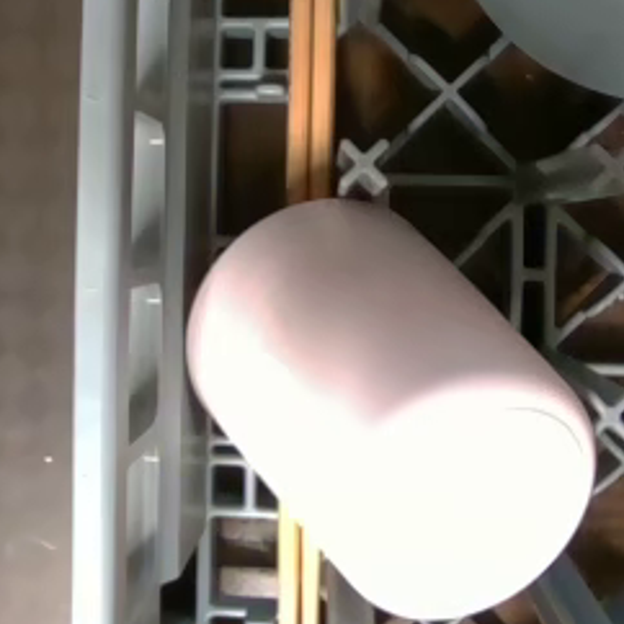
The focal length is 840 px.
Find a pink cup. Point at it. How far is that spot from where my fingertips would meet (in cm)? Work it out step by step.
Where the fingertips would meet: pixel (279, 543), depth ≈ 9.5 cm
Pink cup: pixel (406, 421), depth ≈ 15.9 cm
Ahead = object depth − fingertip depth = 15.9 − 9.5 = 6.4 cm
Right of the fingertips ≈ 2.4 cm
Down from the fingertips ≈ 0.0 cm
Total distance = √(ahead² + right² + down²) = √(6.4² + 2.4² + 0.0²) = 6.8 cm
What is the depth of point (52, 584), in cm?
27.4
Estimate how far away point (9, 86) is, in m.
0.276
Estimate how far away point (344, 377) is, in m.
0.165
